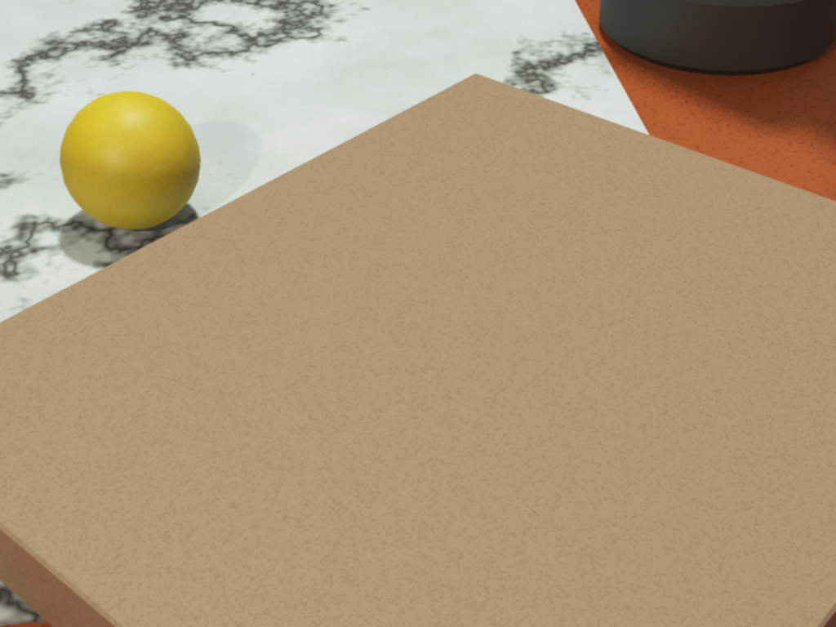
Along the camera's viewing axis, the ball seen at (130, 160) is 15 inches out.
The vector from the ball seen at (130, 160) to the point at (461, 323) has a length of 5 inches.
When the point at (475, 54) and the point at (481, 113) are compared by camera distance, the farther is the point at (475, 54).
